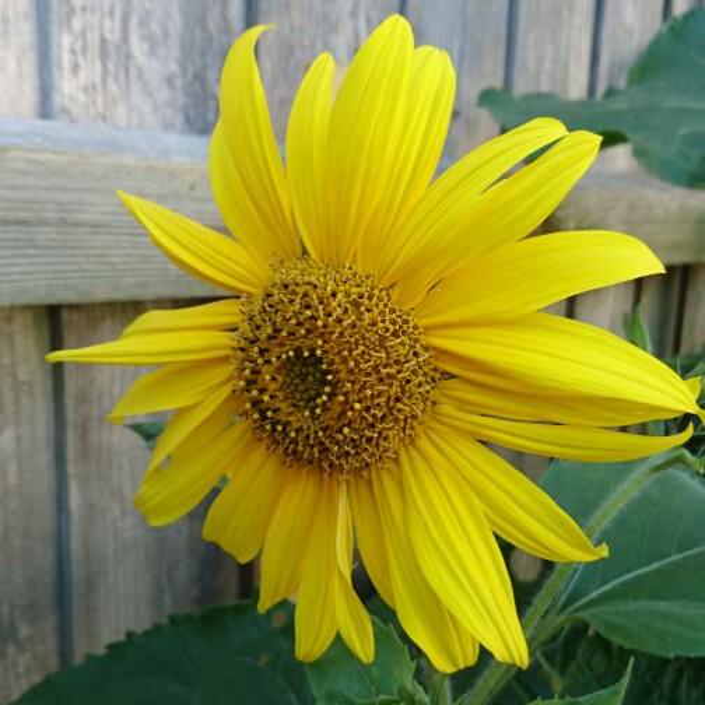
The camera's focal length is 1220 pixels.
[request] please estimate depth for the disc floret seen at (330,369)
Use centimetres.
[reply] 38.3 centimetres
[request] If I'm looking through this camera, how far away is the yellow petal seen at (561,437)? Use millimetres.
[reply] 355 millimetres
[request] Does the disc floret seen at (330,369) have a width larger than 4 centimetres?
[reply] yes
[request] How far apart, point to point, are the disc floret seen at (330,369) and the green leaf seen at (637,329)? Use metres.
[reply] 0.097 metres
